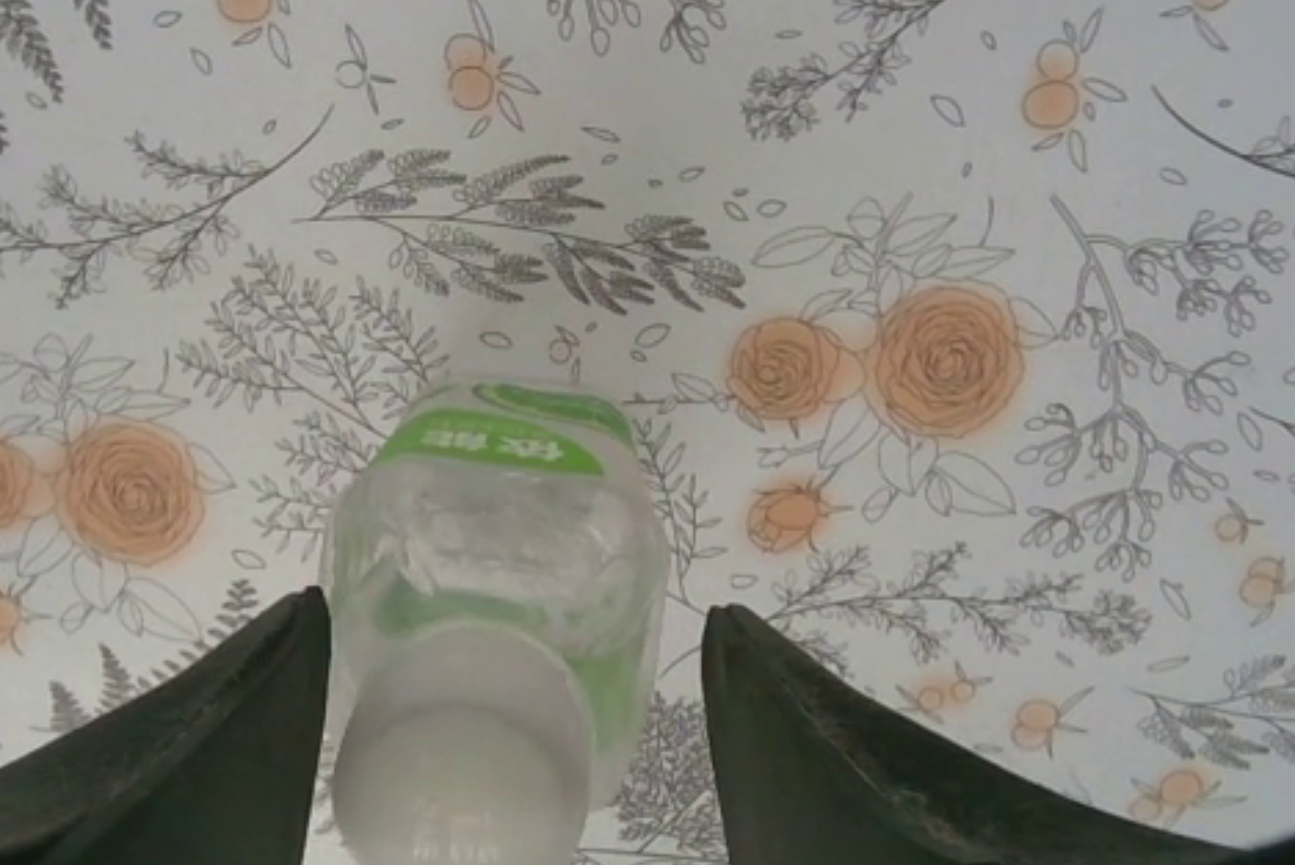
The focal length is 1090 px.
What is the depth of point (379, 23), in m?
0.259
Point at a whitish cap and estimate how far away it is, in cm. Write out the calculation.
Position in the image: (456, 777)
Edge pixels: (337, 756), (588, 777)
Apparent span = √((588 - 337)² + (777 - 756)²) = 252 px
Physical span ≈ 3.1 cm
Depth = focal length · physical span / apparent span = 1090 · 3.1 / 252 = 13.4 cm
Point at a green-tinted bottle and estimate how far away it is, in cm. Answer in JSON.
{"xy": [479, 559], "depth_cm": 15.6}
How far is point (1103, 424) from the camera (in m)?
0.278
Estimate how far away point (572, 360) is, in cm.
27.8
